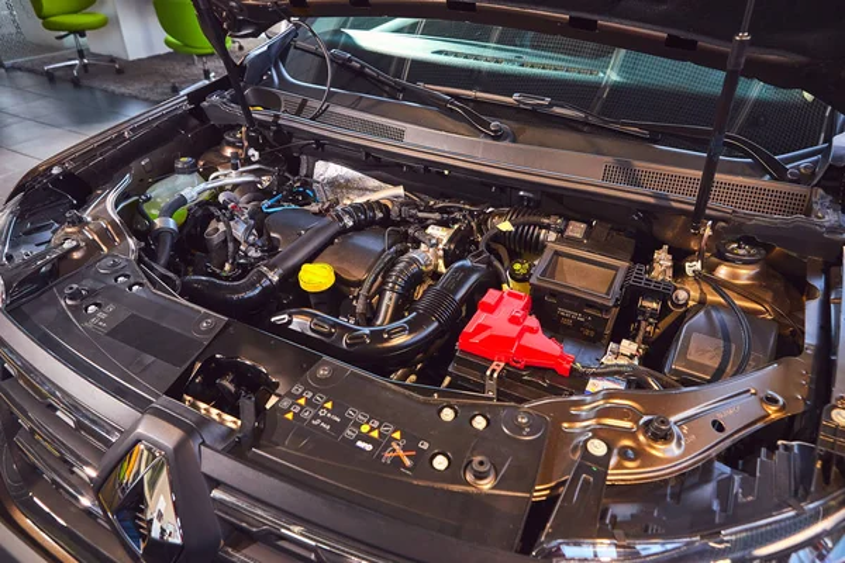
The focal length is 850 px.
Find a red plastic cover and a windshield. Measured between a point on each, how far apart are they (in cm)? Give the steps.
Red plastic cover: pixel (511, 334), depth ≈ 152.4 cm
Windshield: pixel (564, 76), depth ≈ 200.2 cm
Difference across the image ≈ 60.4 cm
Depth difference = 200.2 − 152.4 = 47.8 cm
Distance = √(difference across the image² + depth difference²) = √(60.4² + 47.8²) = 77.0 cm
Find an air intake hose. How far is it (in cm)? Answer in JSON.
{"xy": [400, 331], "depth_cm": 159.5}
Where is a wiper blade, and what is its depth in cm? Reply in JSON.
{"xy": [627, 124], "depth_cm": 187.7}
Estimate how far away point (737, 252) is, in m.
1.702
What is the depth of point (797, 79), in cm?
157.4
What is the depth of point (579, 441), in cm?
134.2
